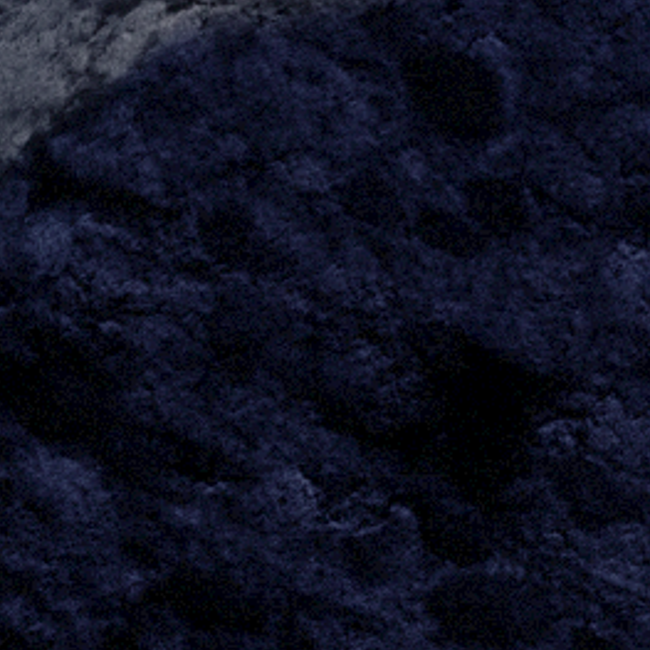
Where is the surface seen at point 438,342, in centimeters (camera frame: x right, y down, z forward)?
(22, 4, 162)

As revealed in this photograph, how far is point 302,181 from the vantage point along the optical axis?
1.65 m

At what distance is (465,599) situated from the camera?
1.51m

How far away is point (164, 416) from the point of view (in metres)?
1.49

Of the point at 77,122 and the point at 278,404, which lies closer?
the point at 278,404

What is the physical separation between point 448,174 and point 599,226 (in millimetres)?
333

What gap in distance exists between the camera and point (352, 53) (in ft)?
5.70

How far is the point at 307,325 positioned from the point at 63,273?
49cm

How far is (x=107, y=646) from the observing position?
1.37 m

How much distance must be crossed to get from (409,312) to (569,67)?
2.14ft

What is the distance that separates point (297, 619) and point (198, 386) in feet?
1.58

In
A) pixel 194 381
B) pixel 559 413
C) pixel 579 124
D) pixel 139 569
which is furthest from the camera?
pixel 579 124

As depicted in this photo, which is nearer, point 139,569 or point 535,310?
point 139,569

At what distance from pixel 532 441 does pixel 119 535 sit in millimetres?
832

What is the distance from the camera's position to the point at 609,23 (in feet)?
6.10

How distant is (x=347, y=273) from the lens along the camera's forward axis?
63.9 inches

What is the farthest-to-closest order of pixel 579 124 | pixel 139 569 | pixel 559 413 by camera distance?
pixel 579 124
pixel 559 413
pixel 139 569

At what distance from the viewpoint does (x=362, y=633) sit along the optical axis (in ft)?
4.80

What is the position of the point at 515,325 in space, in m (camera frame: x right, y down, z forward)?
(0.38, 0.01, 1.66)

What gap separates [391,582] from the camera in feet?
4.91

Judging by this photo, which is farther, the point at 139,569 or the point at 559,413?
the point at 559,413

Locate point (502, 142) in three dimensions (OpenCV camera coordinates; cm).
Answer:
(36, -37, 175)

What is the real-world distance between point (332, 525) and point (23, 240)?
0.87 m
